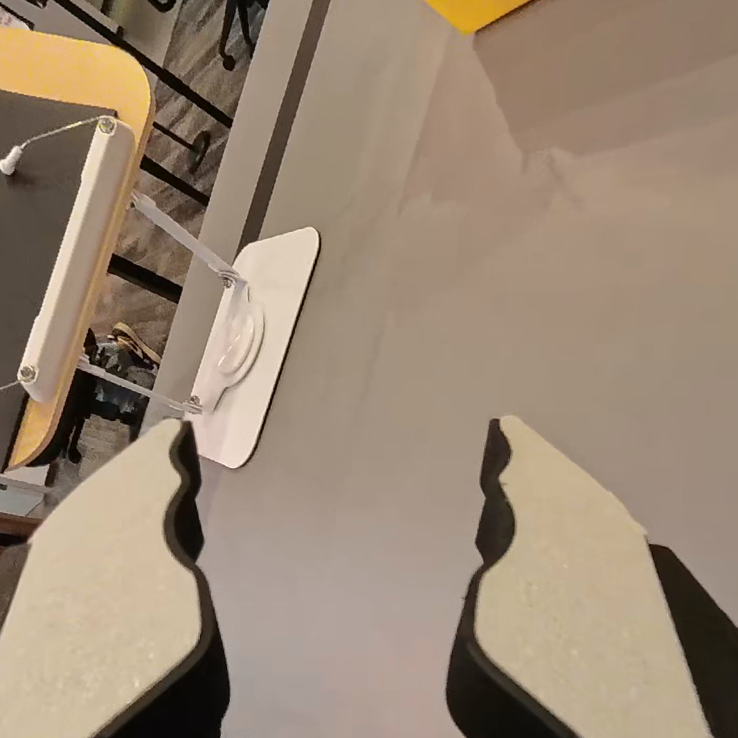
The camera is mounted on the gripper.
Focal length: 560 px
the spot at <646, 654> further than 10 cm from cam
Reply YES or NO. NO.
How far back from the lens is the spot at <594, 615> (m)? The camera is separated from the spot at <594, 615> by 0.073 m.
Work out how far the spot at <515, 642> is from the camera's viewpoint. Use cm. The camera sees the spot at <515, 642> at a depth of 6.8 cm.
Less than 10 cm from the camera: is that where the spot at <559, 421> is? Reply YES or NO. NO.
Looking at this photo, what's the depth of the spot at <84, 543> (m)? The z-distance from the camera to the spot at <84, 543> is 0.082 m.
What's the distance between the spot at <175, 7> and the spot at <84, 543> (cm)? The distance separating the spot at <175, 7> and the spot at <84, 543> is roughly 607.6 cm.
